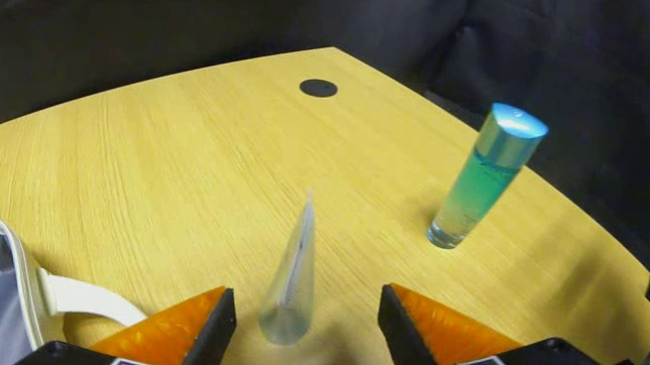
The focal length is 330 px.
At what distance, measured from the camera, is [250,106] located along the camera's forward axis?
35.8cm

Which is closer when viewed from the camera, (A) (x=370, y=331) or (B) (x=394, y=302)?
(B) (x=394, y=302)

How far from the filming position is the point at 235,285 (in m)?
0.205

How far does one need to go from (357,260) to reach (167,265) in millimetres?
141

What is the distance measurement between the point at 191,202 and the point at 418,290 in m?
0.197

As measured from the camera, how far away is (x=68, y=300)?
13.4 centimetres

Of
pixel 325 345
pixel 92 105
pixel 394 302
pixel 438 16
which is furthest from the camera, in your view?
pixel 438 16

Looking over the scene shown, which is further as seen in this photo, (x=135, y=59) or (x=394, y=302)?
(x=135, y=59)

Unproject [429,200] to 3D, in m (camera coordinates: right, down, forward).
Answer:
(0.099, 0.020, 0.294)

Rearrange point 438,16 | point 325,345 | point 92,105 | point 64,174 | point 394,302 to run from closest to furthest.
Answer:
1. point 394,302
2. point 325,345
3. point 64,174
4. point 92,105
5. point 438,16

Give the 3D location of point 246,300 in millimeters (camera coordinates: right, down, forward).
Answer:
(-52, 92, 199)

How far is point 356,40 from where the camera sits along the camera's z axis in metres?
0.524

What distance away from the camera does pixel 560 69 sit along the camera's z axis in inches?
22.98

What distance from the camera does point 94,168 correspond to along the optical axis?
252 mm

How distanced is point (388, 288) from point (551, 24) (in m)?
0.771

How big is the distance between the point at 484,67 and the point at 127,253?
2.415 feet

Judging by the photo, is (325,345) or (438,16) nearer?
(325,345)

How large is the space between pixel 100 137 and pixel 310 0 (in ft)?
1.217

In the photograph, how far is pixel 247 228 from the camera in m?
0.242

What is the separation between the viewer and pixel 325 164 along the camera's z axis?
1.008 ft

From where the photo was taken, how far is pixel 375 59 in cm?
58.1

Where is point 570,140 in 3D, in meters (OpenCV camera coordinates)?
(0.668, -0.111, 0.673)

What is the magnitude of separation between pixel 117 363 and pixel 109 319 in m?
0.126
